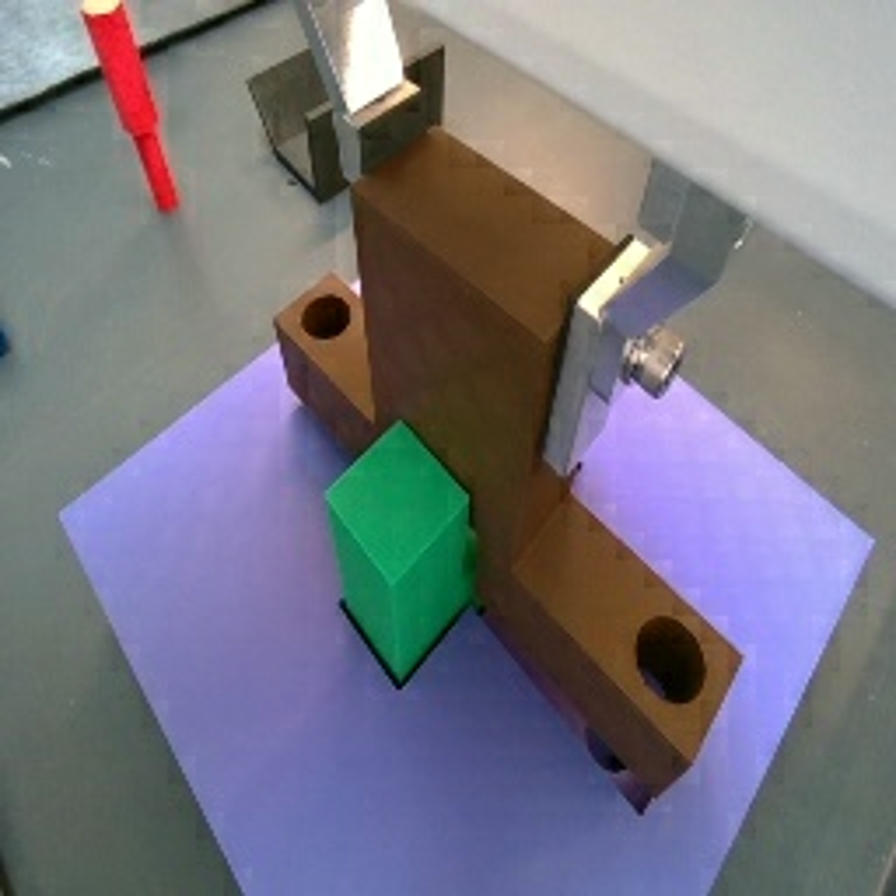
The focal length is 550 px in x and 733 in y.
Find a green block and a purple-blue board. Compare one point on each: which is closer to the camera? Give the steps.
Green block: at (400, 519), depth ~ 15.5 cm
Purple-blue board: at (208, 554), depth ~ 20.7 cm
Compare the depths: 15.5 < 20.7
Answer: green block
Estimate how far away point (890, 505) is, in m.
0.29
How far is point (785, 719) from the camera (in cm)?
18.4
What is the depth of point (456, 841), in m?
0.17
